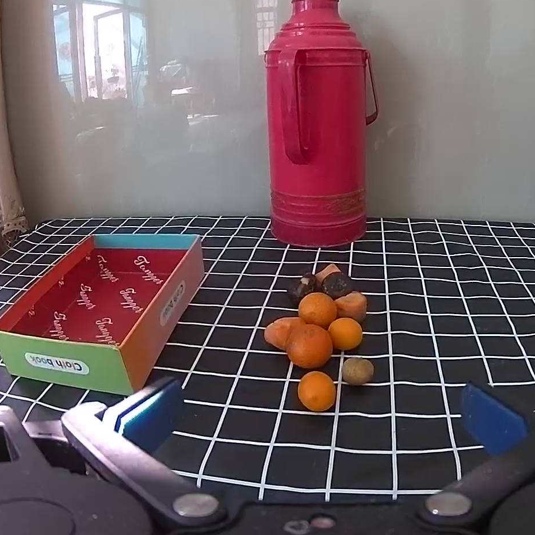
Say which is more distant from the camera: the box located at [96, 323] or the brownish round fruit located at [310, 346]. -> the box
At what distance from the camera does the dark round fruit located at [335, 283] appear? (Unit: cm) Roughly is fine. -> about 47 cm
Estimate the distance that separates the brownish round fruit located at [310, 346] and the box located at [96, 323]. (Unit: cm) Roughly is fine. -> about 25 cm
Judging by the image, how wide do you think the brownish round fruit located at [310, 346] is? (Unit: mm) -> about 39 mm
